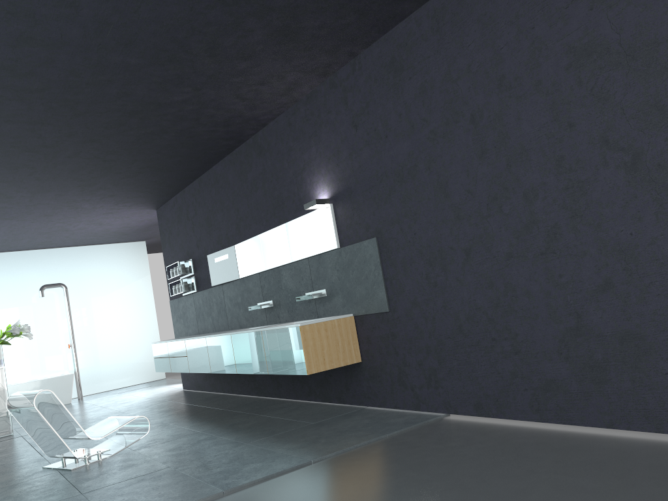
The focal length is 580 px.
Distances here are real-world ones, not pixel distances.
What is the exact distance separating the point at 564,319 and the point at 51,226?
424 inches

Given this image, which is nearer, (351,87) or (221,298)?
(351,87)

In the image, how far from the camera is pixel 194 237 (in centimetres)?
1055

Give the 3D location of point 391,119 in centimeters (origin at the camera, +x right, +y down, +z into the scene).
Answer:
(57, -144, 581)

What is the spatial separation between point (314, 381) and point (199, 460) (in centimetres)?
237

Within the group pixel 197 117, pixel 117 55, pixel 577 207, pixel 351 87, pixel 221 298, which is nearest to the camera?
pixel 577 207

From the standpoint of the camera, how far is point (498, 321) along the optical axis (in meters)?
4.94

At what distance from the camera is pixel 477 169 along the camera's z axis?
4962 mm

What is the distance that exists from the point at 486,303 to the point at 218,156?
545 cm

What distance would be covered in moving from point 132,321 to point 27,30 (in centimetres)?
1157

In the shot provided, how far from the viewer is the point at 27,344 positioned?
13875 millimetres

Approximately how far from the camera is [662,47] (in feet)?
12.0

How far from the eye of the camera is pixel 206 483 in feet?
15.1

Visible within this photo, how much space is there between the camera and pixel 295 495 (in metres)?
3.99

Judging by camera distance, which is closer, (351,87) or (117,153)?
(351,87)

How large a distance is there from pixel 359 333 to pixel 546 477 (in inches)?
130

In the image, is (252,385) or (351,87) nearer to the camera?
(351,87)

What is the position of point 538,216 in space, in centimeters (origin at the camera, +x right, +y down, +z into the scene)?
(160, -36, 451)

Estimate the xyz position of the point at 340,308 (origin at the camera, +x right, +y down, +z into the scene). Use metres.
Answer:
(0.07, 0.54, 6.87)

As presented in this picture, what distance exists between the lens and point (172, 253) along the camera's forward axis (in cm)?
1160

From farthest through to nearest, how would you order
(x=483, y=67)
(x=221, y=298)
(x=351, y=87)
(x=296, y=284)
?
(x=221, y=298) → (x=296, y=284) → (x=351, y=87) → (x=483, y=67)

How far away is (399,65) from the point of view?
5.63 m

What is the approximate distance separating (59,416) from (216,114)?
3.91 metres
